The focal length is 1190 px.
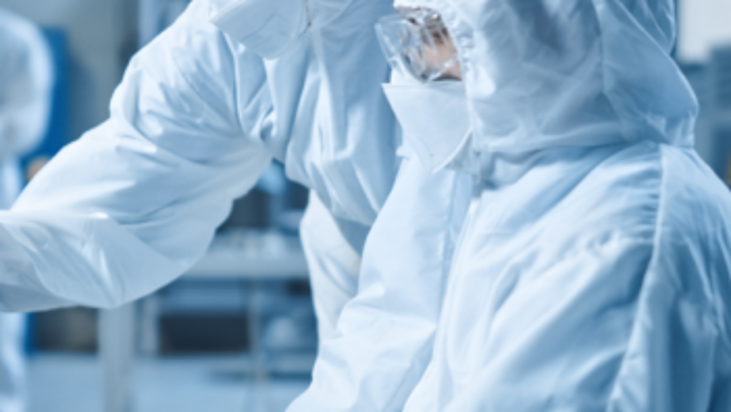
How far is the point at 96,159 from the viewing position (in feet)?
4.89

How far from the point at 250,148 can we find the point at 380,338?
1.44ft

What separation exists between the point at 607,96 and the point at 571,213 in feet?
0.33

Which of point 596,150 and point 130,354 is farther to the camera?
point 130,354

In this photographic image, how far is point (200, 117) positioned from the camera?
150 cm

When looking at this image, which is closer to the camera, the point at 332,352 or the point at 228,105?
the point at 332,352

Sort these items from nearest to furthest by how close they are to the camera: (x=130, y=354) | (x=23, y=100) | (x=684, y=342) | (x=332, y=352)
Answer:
1. (x=684, y=342)
2. (x=332, y=352)
3. (x=130, y=354)
4. (x=23, y=100)

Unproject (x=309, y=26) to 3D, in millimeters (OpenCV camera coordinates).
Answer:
(-68, -214, 1430)

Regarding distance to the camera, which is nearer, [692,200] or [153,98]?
[692,200]

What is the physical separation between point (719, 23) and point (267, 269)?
2459 mm

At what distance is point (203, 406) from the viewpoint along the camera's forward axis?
4.33 m

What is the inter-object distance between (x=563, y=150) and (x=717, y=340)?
0.62 ft

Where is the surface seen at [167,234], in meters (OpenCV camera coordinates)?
(-0.26, 0.04, 1.53)

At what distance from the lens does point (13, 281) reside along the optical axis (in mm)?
1334

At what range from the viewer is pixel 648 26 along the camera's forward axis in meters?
0.91

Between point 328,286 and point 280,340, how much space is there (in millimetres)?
1942

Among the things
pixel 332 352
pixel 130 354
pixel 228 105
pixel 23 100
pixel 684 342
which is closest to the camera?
pixel 684 342

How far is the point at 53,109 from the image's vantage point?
17.1 ft

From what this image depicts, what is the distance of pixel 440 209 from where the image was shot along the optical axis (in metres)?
1.25

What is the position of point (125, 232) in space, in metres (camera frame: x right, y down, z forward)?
(-0.30, 0.03, 1.47)

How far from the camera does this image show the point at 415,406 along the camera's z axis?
3.20ft

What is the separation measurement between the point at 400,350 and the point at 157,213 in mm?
446

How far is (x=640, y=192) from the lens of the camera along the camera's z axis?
0.85 m
